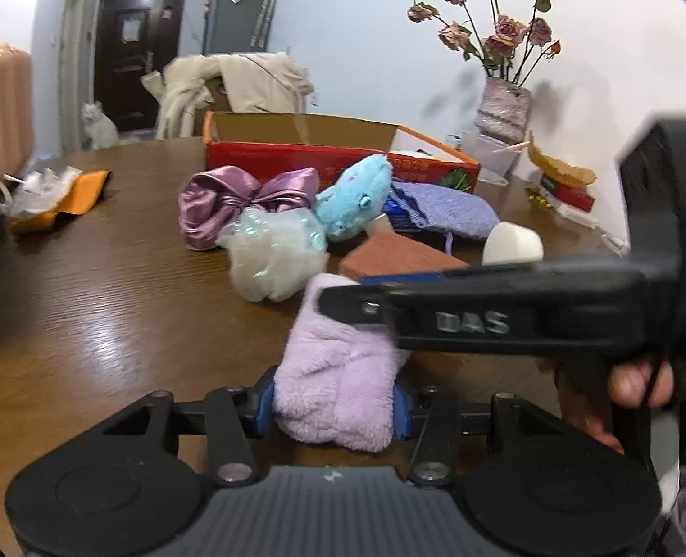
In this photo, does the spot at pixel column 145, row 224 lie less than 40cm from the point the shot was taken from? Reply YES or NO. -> YES
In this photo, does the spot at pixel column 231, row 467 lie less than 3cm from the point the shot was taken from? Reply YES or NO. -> NO
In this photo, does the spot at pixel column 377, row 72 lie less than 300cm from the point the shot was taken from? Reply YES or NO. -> YES
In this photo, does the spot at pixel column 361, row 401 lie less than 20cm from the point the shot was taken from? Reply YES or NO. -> YES
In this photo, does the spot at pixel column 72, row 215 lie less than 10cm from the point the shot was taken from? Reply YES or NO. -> NO
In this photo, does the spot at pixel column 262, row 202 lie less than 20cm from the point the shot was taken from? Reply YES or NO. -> NO
